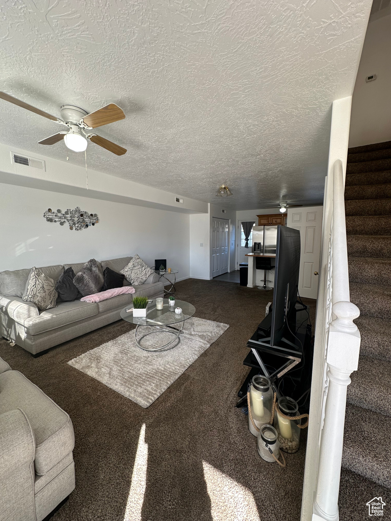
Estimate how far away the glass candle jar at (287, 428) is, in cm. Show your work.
Opposite edges: (288, 397), (286, 452)
Real size: about 37.0 cm
Apparent size = sqrt((288 - 286)^2 + (452 - 397)^2) = 55 px
Focal length: about 200 px
Distance = focal length * real size / apparent size = 200 * 37.0 / 55 = 134.5 cm
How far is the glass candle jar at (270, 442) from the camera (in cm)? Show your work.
Opposite edges: (267, 424), (269, 462)
Real size: about 24.4 cm
Apparent size = sqrt((269 - 267)^2 + (462 - 424)^2) = 38 px
Distance = focal length * real size / apparent size = 200 * 24.4 / 38 = 128.4 cm
